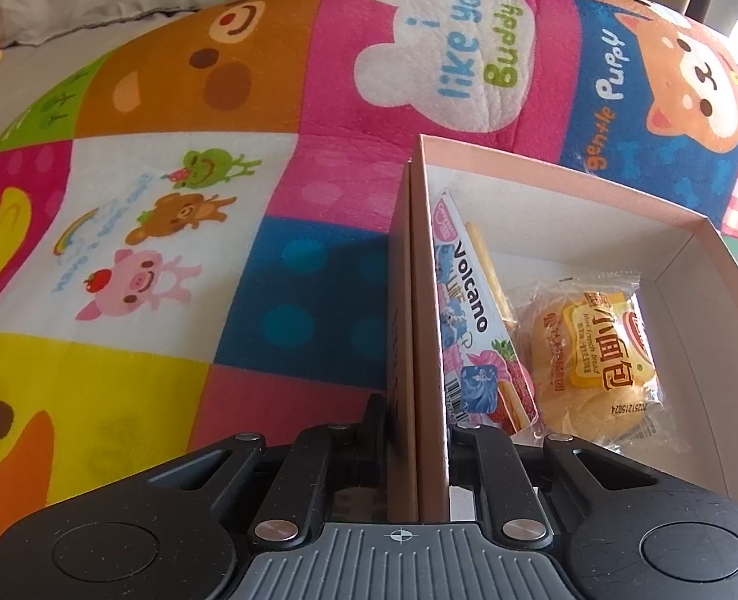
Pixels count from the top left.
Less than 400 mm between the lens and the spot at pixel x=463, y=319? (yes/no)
yes

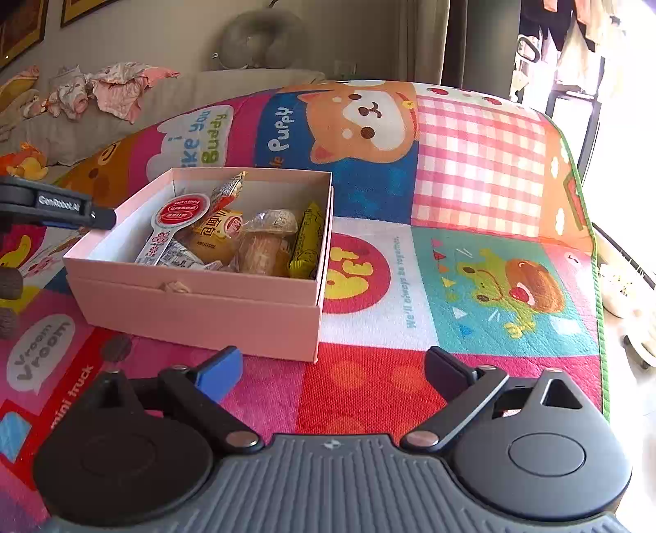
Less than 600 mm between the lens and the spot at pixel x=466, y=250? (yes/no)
yes

